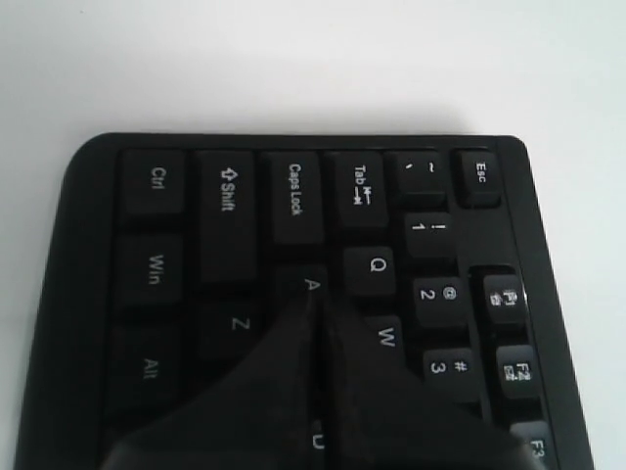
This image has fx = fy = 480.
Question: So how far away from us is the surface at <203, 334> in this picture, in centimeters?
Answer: Around 12.0cm.

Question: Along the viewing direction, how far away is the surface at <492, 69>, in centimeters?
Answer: 18.6cm.

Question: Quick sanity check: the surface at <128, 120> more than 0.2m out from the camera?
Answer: No.

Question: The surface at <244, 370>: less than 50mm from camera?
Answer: No.

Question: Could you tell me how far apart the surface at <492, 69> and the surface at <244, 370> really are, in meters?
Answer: I'd say 0.157m.

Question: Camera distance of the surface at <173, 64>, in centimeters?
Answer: The depth is 16.2cm.

